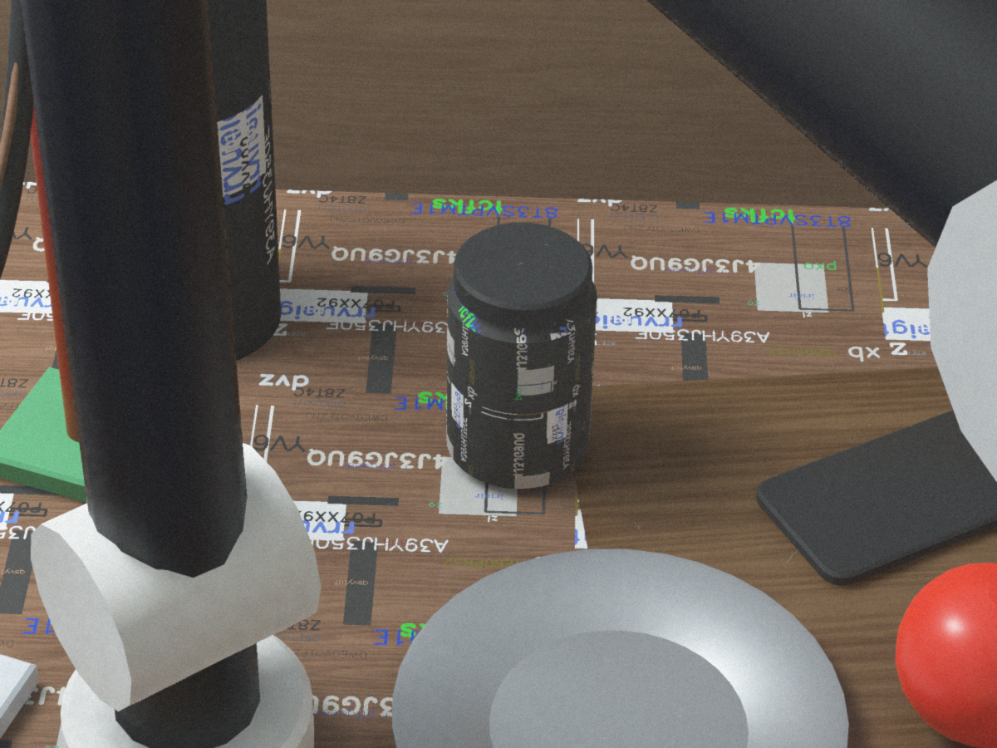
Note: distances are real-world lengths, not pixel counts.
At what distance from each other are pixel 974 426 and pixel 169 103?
451 mm

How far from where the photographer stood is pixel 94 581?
1060mm

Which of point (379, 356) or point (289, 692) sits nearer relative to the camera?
point (289, 692)

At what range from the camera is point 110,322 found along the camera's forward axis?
3.248 feet

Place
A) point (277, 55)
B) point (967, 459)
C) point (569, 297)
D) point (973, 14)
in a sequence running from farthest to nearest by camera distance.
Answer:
1. point (277, 55)
2. point (967, 459)
3. point (569, 297)
4. point (973, 14)

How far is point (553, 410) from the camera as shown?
128.4 cm

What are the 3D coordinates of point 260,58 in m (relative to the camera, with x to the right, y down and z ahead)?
(-0.117, -0.154, 1.294)

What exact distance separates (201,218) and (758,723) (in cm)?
38.7

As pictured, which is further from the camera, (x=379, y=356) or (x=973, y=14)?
(x=379, y=356)

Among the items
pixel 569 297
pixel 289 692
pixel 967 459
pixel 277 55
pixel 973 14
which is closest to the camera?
pixel 973 14

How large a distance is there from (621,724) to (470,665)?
2.97 inches

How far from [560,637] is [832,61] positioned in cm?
70.2

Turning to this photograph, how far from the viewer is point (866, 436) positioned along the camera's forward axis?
135.6cm

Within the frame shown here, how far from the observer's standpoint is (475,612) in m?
1.240

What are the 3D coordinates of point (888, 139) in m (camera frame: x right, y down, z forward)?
(0.082, -0.050, 0.559)

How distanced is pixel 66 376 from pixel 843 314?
42.2 cm

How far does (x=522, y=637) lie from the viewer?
4.055 ft

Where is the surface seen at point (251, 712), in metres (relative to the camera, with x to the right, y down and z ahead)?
(-0.108, 0.148, 1.156)

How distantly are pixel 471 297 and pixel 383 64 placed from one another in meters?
0.534

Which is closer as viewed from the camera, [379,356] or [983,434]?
[983,434]

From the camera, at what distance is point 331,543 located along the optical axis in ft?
4.239

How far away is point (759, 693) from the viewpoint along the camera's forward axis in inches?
47.71

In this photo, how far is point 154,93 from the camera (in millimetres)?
927
